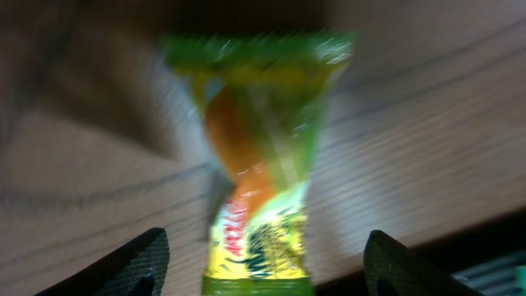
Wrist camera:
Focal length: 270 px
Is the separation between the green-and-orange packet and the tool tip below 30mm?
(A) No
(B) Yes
(A)

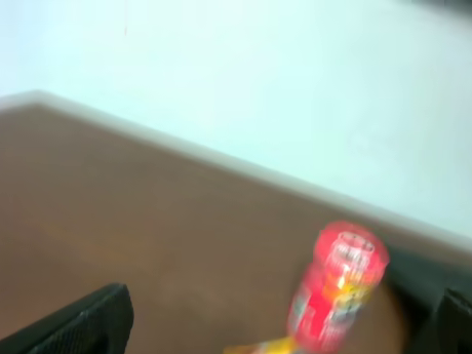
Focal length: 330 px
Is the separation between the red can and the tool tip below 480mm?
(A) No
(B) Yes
(B)

